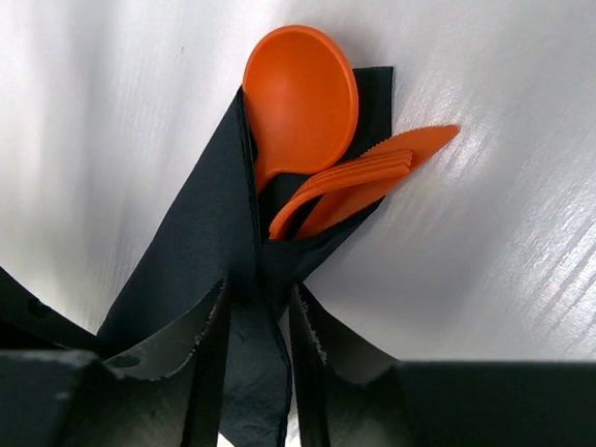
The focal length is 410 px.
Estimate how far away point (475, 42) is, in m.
0.104
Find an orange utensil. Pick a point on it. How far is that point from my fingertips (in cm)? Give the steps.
Where the fingertips would meet: at (259, 287), depth ≈ 14.9 cm
Orange utensil: at (299, 81), depth ≈ 11.4 cm
Forward = object depth - fingertip depth = 11.4 - 14.9 = -3.5 cm
Right of the fingertips ≈ 1.2 cm
Down from the fingertips ≈ -6.2 cm
Distance = sqrt(forward^2 + right^2 + down^2) = sqrt((-3.5)^2 + 1.2^2 + (-6.2)^2) = 7.2 cm
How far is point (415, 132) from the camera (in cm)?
11.2
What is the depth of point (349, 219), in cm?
12.3
